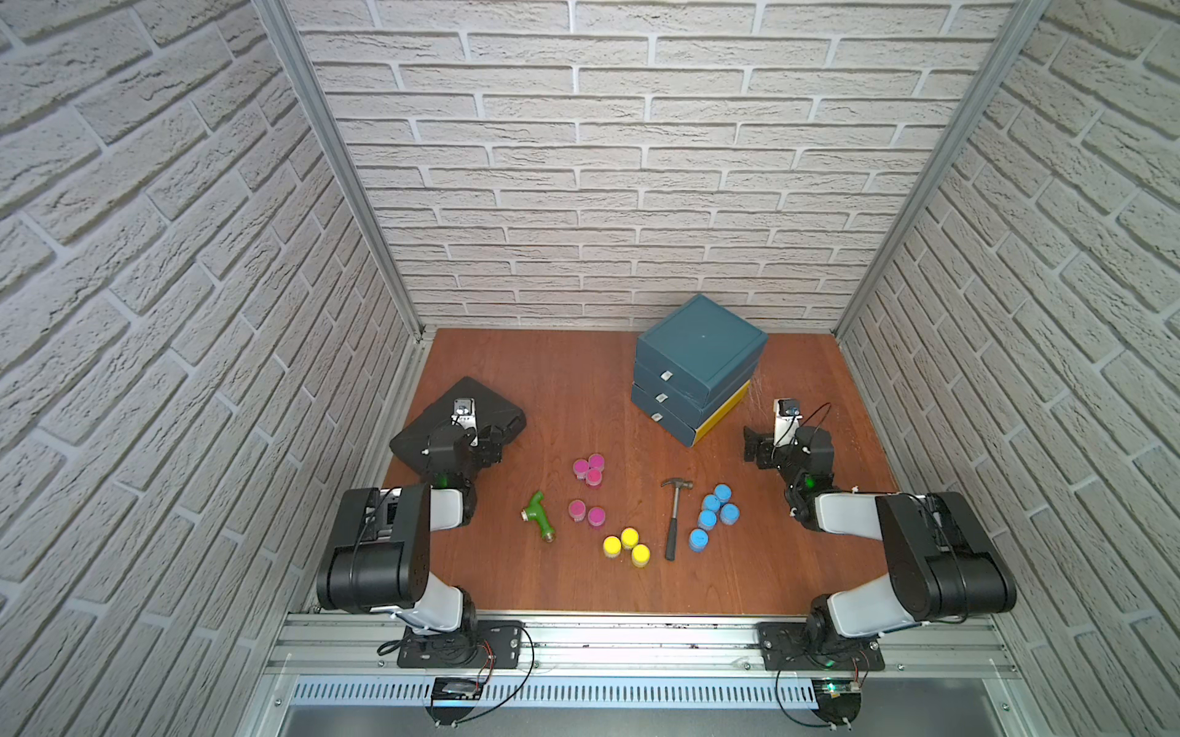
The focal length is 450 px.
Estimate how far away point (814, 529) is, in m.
0.693
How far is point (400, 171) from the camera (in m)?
0.929
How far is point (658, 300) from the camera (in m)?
1.198
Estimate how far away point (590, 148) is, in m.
0.892
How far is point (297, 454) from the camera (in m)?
0.792
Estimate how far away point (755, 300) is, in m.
1.196
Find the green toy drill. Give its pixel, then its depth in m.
(534, 511), 0.888 m
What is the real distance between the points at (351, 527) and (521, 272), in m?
0.779
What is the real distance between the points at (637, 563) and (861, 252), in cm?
88.9
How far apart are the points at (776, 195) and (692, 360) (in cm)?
42.7
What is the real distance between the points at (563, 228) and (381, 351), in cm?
53.6
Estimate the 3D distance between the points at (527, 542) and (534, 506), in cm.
6.8
